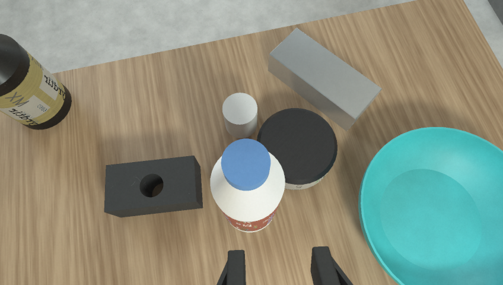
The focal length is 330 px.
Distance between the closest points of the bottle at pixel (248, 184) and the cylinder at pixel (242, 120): 2 in
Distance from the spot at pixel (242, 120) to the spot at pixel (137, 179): 5 in
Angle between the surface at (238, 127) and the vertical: 1 degree
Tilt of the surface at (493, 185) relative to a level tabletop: 45 degrees
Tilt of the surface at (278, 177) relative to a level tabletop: 66 degrees
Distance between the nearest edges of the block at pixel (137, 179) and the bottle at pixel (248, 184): 1 in
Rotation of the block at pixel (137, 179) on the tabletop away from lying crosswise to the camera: 6 degrees
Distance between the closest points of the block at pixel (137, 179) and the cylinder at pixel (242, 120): 2 in
